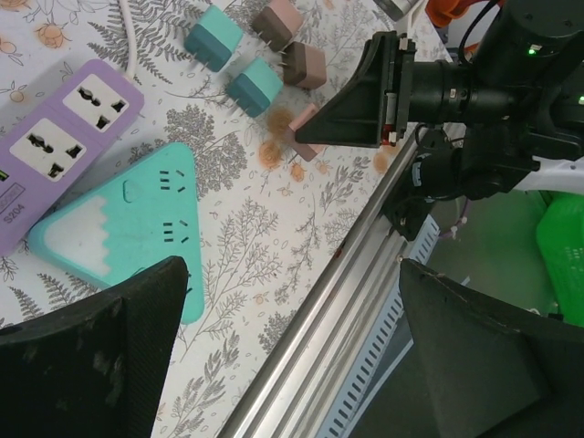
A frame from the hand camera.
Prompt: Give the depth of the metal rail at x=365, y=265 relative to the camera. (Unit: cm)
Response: It's about 45.1 cm away.

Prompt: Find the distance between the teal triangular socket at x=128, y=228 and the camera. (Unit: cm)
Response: Maybe 26.1 cm.

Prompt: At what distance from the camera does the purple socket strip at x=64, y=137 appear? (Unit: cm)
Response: Approximately 25.3 cm.

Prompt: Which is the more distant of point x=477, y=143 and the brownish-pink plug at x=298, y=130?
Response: That's point x=477, y=143.

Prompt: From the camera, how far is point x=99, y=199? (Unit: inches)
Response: 9.8 in or so.

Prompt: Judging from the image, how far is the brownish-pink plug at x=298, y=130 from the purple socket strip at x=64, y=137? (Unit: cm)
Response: Approximately 19.6 cm.

